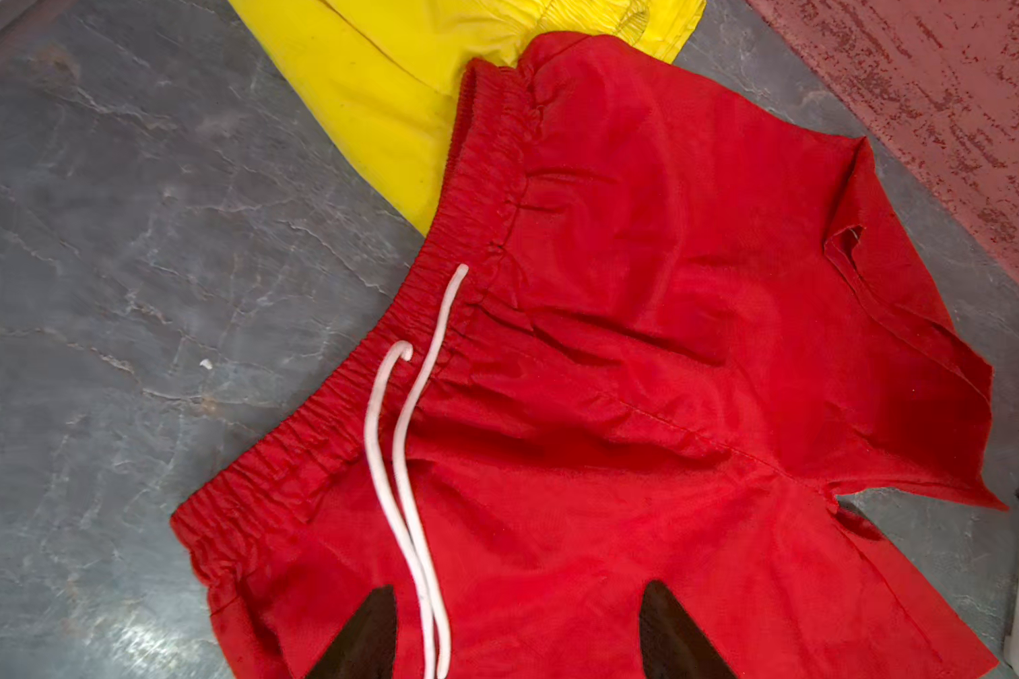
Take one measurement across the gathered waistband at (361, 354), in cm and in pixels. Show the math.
Actual span: about 28.8 cm
Edges: (210, 586), (531, 97)
Span in pixels = sqrt((531 - 210)^2 + (586 - 97)^2) = 585 px
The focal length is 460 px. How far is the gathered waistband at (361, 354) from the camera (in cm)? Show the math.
Depth = focal length * actual span / span in pixels = 460 * 28.8 / 585 = 22.6 cm
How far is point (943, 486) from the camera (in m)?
0.368
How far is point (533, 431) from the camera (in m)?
0.271
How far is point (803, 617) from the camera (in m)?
0.327
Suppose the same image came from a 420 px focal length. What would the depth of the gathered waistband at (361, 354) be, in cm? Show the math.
Depth = focal length * actual span / span in pixels = 420 * 28.8 / 585 = 20.7 cm
